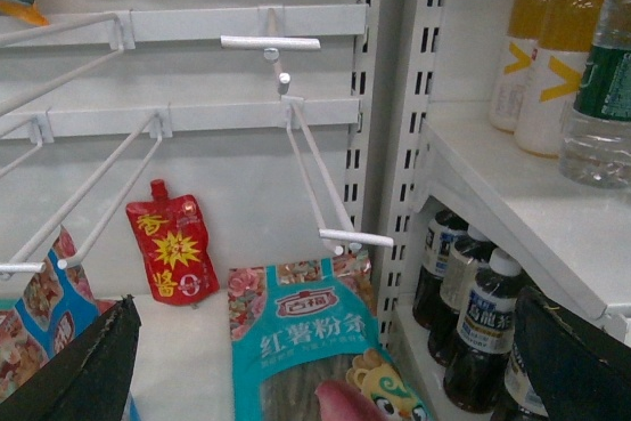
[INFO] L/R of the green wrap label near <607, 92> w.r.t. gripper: Right
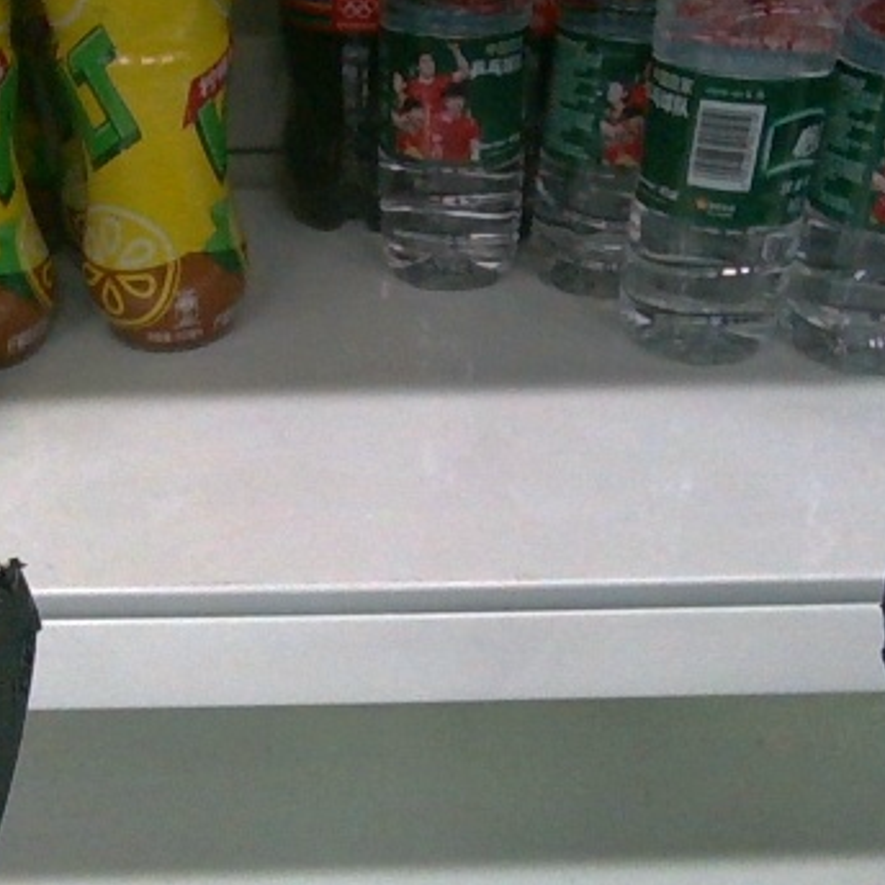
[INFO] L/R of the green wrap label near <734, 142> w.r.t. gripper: Right
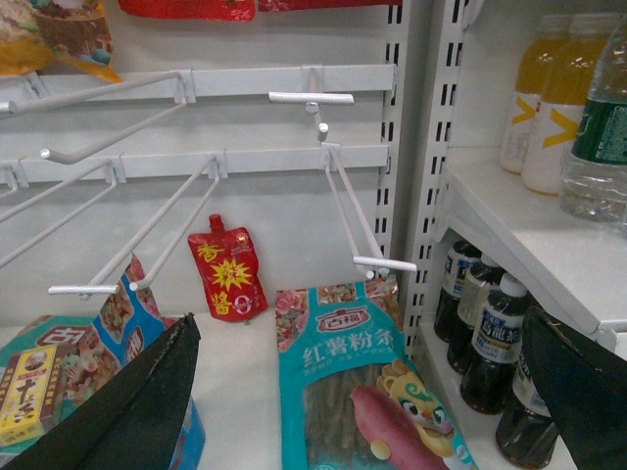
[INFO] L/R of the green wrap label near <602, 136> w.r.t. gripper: Right
